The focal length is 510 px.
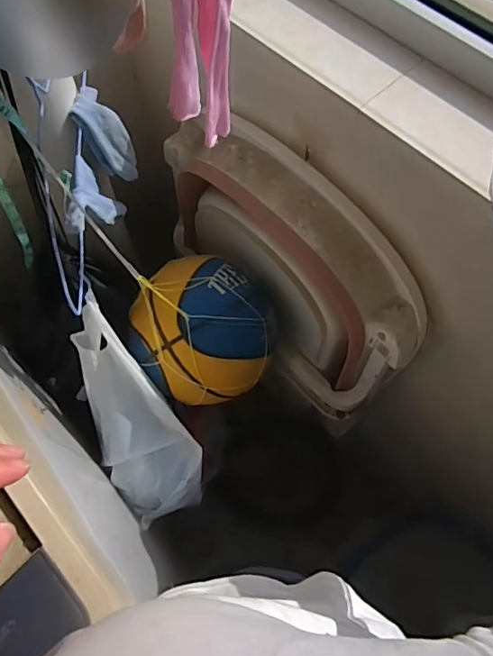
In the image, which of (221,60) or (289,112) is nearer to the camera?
(221,60)

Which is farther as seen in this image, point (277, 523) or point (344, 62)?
point (277, 523)

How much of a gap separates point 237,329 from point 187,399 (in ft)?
0.421

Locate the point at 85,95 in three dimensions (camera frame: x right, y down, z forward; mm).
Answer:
(-201, -289, 616)

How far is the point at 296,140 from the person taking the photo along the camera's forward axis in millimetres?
598

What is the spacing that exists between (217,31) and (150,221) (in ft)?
1.772

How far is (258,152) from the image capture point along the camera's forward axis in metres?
0.683

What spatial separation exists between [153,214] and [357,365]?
45.5cm

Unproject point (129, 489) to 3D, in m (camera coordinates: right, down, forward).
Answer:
(-0.176, 0.243, 0.773)

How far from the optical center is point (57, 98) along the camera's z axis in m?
0.596

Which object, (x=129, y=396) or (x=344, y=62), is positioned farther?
(x=129, y=396)

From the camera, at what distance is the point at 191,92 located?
16.67 inches

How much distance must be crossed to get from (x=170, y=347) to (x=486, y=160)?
0.435 m

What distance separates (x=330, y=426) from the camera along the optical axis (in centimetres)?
111.0

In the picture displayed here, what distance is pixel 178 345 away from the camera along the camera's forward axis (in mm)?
681

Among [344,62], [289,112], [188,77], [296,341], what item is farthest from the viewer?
[296,341]

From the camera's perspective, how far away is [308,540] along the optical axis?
3.827ft

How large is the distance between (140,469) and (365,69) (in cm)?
61.0

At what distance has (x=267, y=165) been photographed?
2.181 ft

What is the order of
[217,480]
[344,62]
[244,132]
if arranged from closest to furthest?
[344,62] → [244,132] → [217,480]

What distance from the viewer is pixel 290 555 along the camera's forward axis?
1.160 m

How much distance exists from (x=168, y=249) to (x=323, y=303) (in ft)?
1.255

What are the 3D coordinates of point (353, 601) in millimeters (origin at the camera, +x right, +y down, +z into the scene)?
(98, 250, 474)
